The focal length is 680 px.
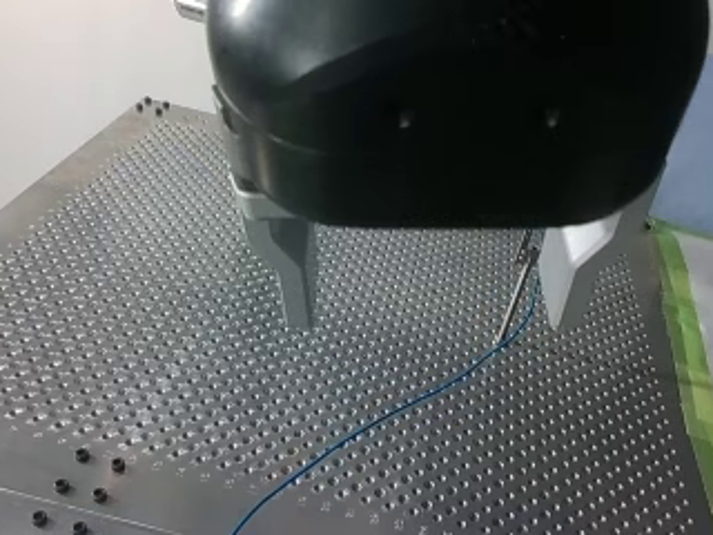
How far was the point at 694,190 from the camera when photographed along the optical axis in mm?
1202

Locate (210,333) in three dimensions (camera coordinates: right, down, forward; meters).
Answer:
(-0.146, 0.066, 0.682)

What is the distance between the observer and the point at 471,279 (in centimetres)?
83.3

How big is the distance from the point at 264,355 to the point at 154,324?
0.377 ft

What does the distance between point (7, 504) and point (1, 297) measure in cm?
24.8

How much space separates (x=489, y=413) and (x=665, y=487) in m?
0.17

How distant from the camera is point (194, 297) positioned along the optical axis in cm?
72.4

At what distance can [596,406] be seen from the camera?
0.68 metres

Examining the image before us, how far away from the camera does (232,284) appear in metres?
0.75

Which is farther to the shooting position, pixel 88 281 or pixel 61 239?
pixel 61 239

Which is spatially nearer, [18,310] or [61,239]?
[18,310]

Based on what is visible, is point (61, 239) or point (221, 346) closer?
point (221, 346)

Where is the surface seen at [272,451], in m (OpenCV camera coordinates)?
(-0.071, 0.157, 0.575)

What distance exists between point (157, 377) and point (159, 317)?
8.7 cm

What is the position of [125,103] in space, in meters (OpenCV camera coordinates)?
(-0.545, -0.387, 1.642)

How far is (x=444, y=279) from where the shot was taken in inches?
32.44

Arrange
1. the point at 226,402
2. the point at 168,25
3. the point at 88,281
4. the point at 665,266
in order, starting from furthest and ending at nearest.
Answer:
1. the point at 168,25
2. the point at 665,266
3. the point at 88,281
4. the point at 226,402

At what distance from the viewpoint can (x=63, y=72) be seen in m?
1.63

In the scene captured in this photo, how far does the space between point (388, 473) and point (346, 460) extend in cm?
3.8

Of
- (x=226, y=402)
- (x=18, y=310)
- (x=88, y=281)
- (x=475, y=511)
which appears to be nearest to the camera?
(x=475, y=511)

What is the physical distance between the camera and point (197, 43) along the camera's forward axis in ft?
4.93

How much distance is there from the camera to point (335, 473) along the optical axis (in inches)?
22.25

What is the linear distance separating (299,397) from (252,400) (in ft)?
0.14
